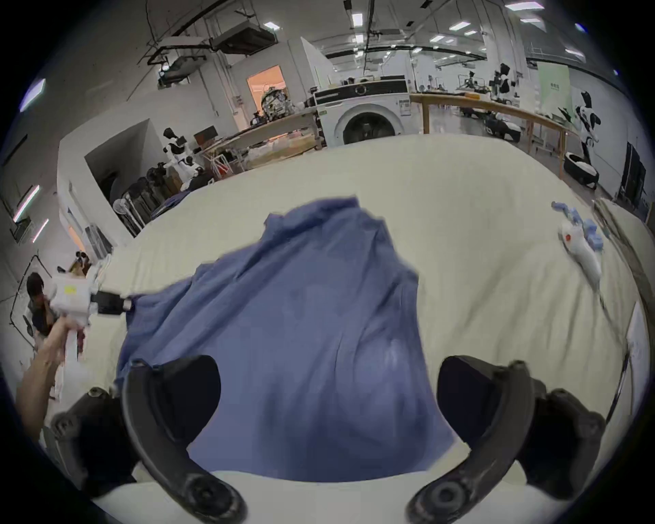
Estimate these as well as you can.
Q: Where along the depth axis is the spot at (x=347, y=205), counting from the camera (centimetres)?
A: Around 34.5 centimetres.
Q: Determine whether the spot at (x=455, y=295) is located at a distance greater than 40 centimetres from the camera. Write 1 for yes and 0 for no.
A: 0
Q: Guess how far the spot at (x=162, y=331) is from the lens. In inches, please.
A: I'd say 9.8 inches.
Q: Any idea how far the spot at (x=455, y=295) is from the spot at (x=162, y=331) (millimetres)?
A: Just about 458 millimetres.
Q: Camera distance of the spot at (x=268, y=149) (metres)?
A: The depth is 1.656 metres.
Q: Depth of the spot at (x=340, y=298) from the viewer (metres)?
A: Roughly 0.233 metres from the viewpoint.
